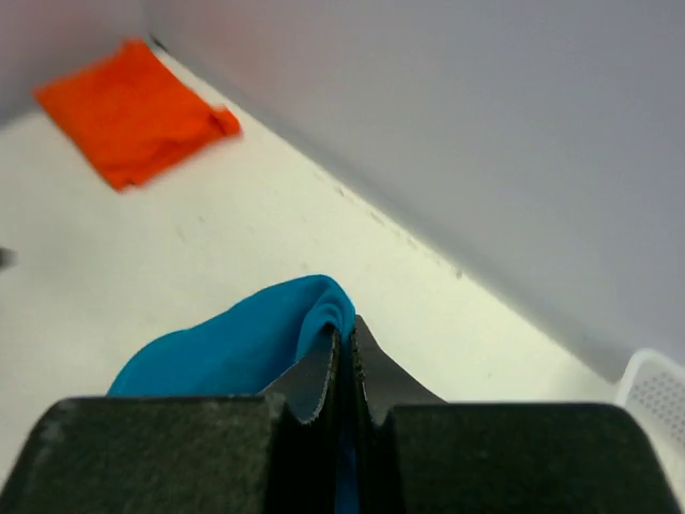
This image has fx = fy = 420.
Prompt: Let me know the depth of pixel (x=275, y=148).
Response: 695 millimeters

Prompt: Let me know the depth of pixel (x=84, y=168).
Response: 603 millimeters

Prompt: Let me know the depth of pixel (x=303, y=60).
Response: 586 millimeters

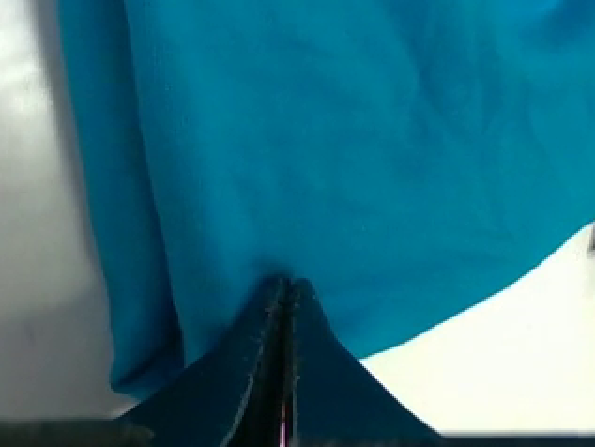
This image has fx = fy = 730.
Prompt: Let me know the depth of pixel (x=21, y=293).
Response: 118 millimeters

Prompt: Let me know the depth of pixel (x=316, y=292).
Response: 154 millimeters

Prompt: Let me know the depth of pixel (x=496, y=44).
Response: 159 millimeters

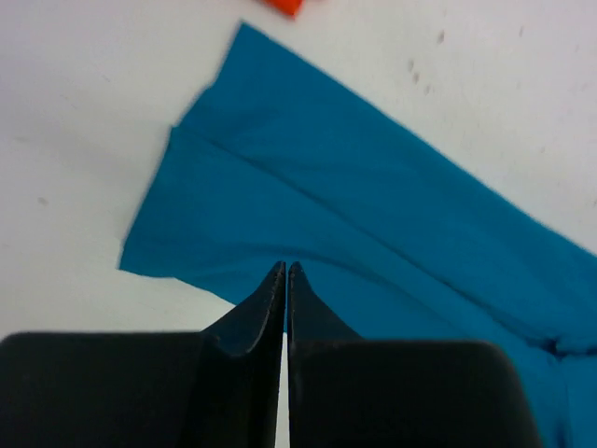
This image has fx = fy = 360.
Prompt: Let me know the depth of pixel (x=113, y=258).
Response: 305 millimeters

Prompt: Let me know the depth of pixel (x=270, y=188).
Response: 307 millimeters

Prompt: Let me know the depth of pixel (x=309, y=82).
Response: 301 millimeters

